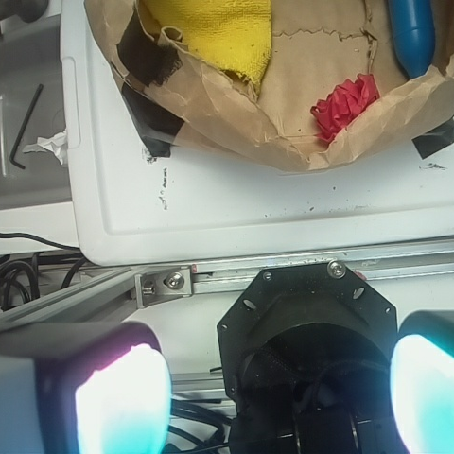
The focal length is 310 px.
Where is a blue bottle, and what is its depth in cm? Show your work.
Position in the image: (411, 19)
Endpoints: (393, 40), (434, 33)
Apparent size = √((434 - 393)² + (40 - 33)²) = 42 px
Physical size ≈ 3.1 cm
Distance = focal length · physical size / apparent size = 310 · 3.1 / 42 = 22.9 cm
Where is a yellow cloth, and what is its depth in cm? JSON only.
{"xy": [227, 32], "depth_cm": 24.4}
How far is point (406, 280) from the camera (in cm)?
26.8
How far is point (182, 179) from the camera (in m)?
0.263
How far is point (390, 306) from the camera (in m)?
0.256
